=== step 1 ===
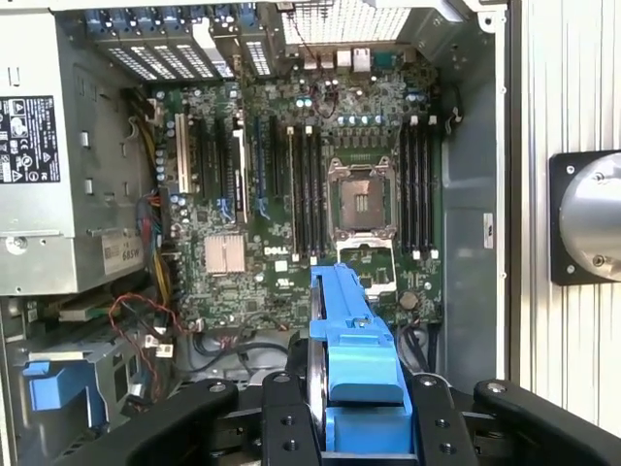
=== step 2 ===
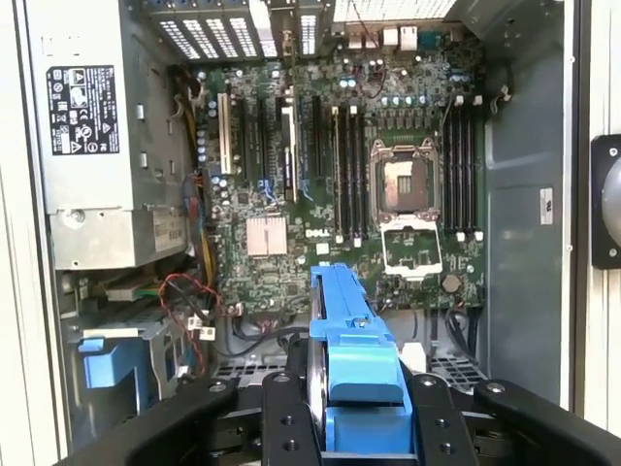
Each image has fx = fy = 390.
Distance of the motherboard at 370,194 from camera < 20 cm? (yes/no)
no
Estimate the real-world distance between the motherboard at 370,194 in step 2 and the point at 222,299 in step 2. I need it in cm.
I'd say 20.9 cm.
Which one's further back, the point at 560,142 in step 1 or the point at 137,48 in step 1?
Probably the point at 560,142 in step 1.
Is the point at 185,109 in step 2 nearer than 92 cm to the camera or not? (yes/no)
yes
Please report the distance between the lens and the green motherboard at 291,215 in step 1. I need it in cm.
Roughly 44.2 cm from the viewpoint.
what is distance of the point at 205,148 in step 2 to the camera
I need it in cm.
Roughly 42.9 cm.
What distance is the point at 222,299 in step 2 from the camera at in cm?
Somewhere near 44.9 cm.
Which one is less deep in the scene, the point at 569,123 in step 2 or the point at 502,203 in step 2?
I'd say the point at 569,123 in step 2.
